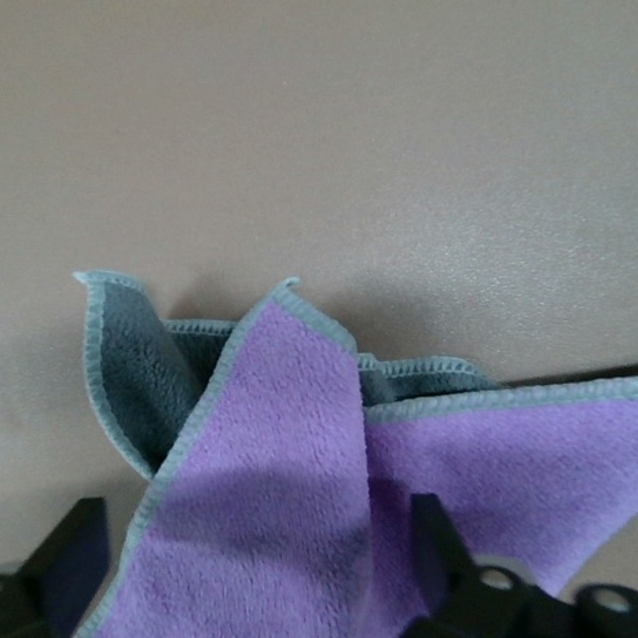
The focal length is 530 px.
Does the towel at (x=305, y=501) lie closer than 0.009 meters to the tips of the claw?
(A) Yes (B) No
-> (B) No
